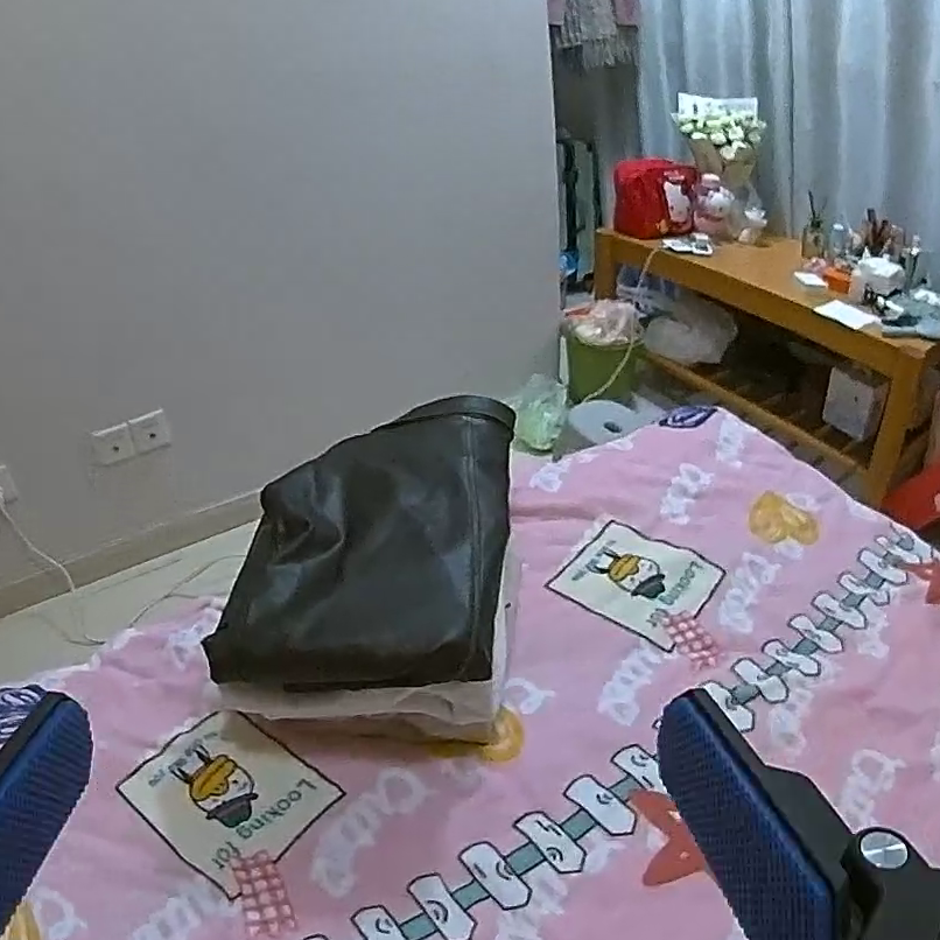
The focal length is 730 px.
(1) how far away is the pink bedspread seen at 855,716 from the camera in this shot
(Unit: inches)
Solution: 24.6 inches.
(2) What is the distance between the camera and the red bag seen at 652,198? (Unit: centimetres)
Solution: 182.2 centimetres.
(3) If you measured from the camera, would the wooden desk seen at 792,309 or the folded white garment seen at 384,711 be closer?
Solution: The folded white garment.
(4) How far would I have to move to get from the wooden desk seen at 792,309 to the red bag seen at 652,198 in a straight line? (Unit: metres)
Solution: 0.568 metres.
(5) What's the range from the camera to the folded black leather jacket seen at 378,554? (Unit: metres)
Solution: 0.753 metres.
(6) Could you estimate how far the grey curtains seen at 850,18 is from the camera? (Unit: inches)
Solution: 52.8 inches.
